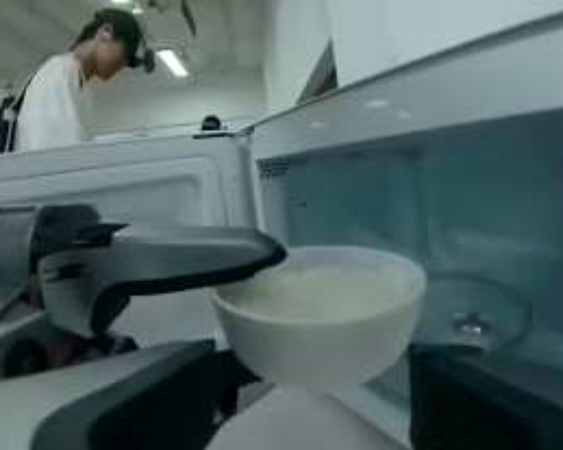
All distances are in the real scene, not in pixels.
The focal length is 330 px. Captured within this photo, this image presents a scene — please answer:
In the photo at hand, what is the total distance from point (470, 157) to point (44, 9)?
4.31 m

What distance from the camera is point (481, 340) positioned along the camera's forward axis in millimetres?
246

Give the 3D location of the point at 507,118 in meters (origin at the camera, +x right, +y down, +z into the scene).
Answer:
(0.086, -0.039, 0.103)

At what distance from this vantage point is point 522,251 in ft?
1.10

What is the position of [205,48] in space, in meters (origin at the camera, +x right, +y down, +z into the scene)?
(-1.041, -2.295, 3.923)

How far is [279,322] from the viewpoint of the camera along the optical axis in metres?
0.11

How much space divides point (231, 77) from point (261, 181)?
14.524ft

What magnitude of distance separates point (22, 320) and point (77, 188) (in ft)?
0.60

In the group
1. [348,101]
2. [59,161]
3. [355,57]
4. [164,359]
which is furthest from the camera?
[355,57]

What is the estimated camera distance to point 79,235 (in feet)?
0.47

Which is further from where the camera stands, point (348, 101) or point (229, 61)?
point (229, 61)

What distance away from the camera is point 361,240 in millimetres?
403

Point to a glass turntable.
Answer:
(490, 322)

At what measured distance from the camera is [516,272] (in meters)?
0.33

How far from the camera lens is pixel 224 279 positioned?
0.468 feet

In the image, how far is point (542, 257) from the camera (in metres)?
0.31

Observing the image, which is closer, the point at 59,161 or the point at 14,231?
the point at 14,231

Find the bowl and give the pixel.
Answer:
[320, 314]

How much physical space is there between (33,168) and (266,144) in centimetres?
19.9
